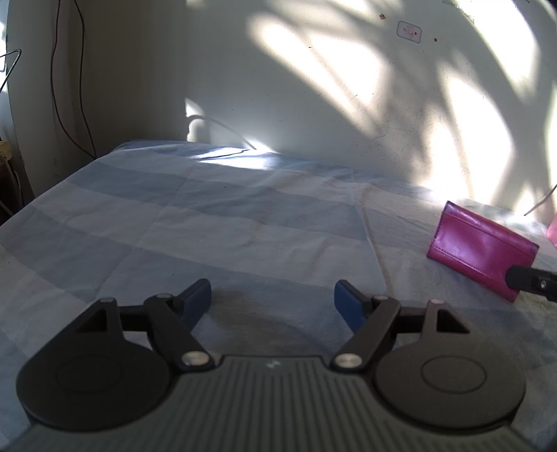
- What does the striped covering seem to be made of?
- Fabric
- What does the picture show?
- A black gripper is over a striped sheet, with a dark pink object to the right and a pale sunlit surface behind.
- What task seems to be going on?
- Possibly picking something up
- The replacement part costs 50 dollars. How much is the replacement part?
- The replacement part costs 50 dollars.
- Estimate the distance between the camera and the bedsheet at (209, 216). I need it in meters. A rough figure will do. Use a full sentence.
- The estimated depth of the bedsheet at (209, 216) from the camera is 0.23 meters.
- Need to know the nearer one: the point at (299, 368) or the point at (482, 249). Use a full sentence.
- Out of the point at (299, 368) and the point at (482, 249), closest to the camera is the point at (299, 368).
